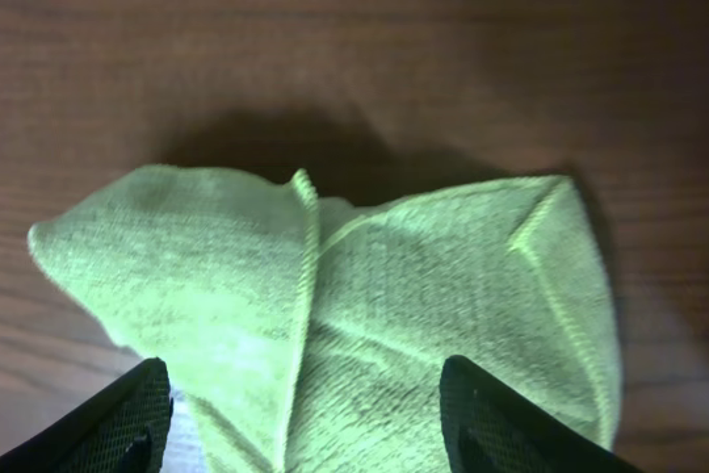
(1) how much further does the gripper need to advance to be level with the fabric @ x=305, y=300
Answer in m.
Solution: 0.047 m.
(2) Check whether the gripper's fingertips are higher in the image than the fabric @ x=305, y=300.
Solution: No.
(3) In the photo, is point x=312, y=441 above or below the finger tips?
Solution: Below.
